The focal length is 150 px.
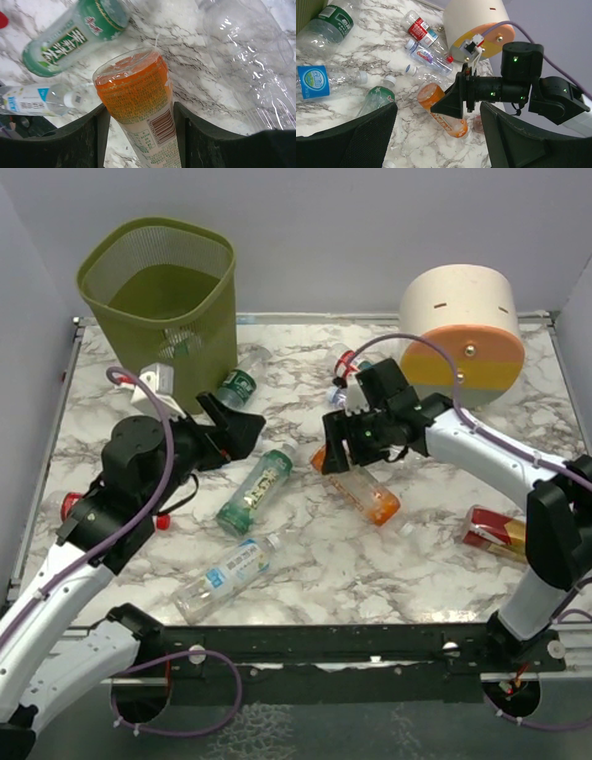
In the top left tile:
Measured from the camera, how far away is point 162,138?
13.1 cm

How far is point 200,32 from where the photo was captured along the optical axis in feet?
0.645

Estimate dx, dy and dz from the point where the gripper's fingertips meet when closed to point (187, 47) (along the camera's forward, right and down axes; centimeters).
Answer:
(5.8, 6.0, -7.0)

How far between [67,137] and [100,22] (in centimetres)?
14.7

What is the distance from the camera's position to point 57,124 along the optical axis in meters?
0.360

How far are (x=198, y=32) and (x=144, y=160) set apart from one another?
0.165 metres

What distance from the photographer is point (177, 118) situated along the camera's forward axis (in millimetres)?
127

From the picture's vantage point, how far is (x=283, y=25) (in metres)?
0.166

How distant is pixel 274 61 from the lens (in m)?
0.178

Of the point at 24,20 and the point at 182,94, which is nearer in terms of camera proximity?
the point at 182,94

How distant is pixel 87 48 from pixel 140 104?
0.466 ft

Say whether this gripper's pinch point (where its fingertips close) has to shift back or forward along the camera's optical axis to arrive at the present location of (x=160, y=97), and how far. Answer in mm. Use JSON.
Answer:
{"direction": "back", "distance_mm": 35}

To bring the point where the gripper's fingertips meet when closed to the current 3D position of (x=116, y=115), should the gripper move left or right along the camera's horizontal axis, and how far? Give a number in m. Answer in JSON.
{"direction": "left", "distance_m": 0.019}

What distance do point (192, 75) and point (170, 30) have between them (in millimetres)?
71

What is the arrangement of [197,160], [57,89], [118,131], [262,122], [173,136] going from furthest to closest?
[118,131]
[57,89]
[262,122]
[173,136]
[197,160]

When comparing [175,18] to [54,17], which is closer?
[175,18]

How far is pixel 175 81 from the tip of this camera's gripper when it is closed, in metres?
0.094

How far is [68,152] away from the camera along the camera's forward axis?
0.215 ft

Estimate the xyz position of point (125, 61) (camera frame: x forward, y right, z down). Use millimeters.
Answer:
(126, -19, -19)

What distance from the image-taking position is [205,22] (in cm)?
19.1

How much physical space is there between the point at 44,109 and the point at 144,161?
0.213 meters

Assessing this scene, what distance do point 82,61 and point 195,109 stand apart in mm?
215

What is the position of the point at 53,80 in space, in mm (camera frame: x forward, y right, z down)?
(319, -204, -9)

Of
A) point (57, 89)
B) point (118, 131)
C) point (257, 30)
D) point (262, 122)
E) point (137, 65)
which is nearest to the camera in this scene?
point (137, 65)

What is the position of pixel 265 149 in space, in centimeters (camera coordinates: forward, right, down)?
(3.8, 2.9, 1.6)

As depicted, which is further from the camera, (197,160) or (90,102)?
(90,102)

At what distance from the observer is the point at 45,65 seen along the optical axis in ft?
0.758
